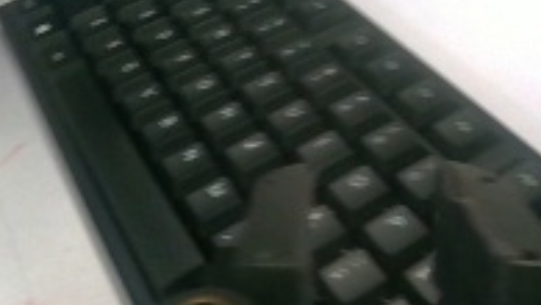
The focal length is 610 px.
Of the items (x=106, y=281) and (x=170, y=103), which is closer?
(x=106, y=281)

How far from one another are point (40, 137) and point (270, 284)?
0.20 m

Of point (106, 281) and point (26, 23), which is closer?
point (106, 281)

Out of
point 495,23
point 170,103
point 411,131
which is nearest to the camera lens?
point 411,131

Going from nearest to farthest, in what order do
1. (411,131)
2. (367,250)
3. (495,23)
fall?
1. (367,250)
2. (411,131)
3. (495,23)

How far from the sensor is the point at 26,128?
0.827 feet

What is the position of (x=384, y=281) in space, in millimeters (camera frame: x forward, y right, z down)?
(159, 31, 35)

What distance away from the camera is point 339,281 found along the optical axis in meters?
0.16

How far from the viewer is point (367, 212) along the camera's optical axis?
0.576ft

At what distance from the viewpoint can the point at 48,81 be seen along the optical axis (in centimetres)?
24.4

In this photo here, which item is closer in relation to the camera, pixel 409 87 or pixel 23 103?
pixel 409 87

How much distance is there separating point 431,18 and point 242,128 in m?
0.12

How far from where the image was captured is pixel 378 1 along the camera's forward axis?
0.28m

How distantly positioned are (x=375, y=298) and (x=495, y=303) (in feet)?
0.29

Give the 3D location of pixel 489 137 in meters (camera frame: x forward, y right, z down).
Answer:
(0.187, 0.070, -0.005)

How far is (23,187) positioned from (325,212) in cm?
12.1

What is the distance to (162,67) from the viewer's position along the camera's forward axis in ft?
0.78

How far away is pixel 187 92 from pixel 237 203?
5.6 cm

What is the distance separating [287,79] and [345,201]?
0.06 metres

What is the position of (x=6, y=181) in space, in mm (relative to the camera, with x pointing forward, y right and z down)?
(234, -98, 11)

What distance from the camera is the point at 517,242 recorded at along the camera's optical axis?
73 mm

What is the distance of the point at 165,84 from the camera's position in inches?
9.23

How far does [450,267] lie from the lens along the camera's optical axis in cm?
8.9
